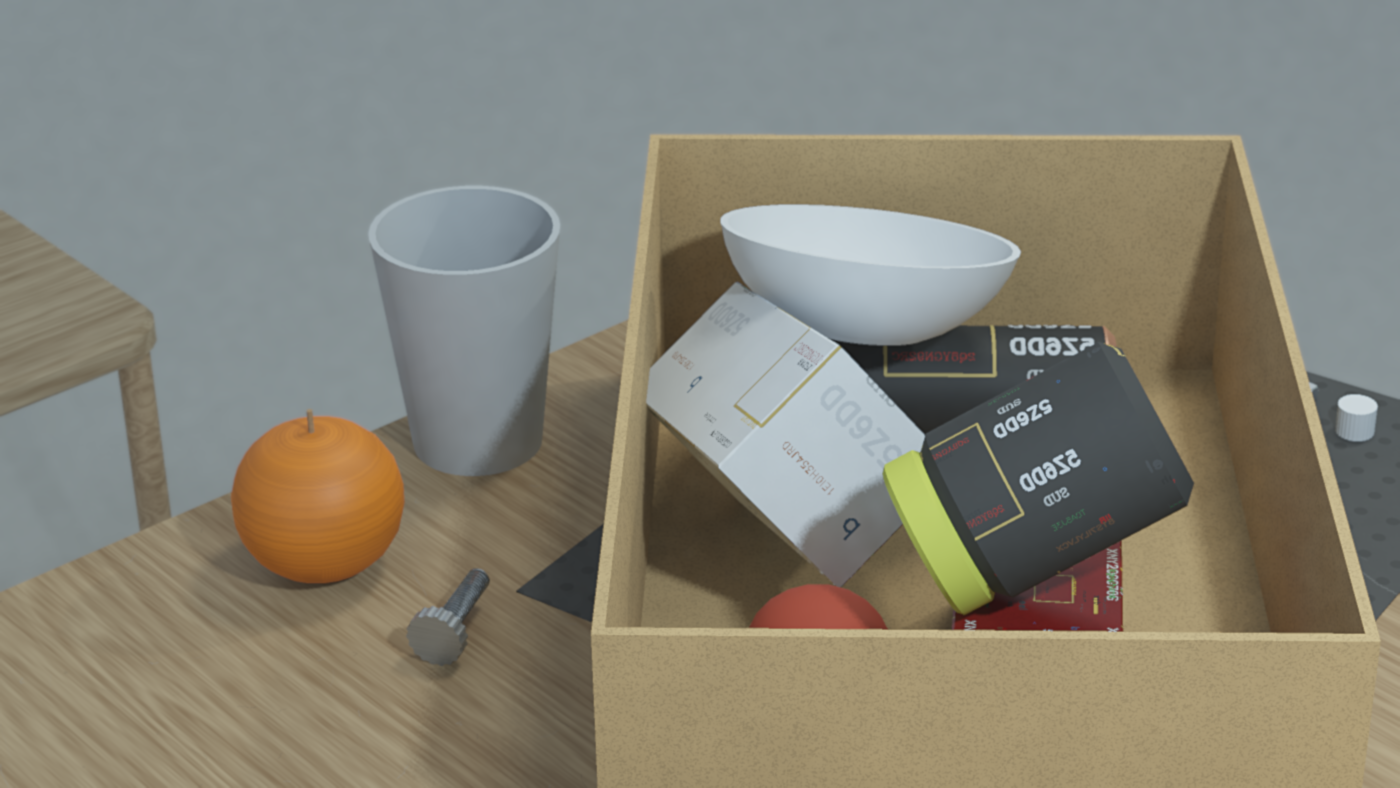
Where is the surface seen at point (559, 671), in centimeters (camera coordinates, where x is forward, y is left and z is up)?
(115.7, 5.6, -11.0)

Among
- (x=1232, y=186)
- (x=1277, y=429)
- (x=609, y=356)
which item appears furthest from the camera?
(x=609, y=356)

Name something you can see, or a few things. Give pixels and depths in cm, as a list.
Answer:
- jar (1038, 479): 100.8 cm
- cup (470, 321): 123.1 cm

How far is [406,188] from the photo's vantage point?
11.809 feet

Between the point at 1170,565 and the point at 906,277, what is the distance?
16.7 cm

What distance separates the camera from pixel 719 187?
130.4cm

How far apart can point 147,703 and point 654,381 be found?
9.64 inches

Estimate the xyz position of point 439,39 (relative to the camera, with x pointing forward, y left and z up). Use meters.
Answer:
(3.984, 0.355, 0.483)

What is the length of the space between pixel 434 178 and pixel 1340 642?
8.980 ft

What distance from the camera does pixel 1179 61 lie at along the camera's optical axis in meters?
3.88

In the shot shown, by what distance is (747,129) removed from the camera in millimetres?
3727

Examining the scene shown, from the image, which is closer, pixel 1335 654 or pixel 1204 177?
pixel 1335 654

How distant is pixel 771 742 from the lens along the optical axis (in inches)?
39.01

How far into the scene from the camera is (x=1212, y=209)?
1300mm

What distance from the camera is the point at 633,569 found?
44.32 inches

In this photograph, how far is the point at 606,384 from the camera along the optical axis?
1347mm

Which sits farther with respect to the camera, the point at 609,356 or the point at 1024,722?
the point at 609,356

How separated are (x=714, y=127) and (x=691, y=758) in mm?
2778
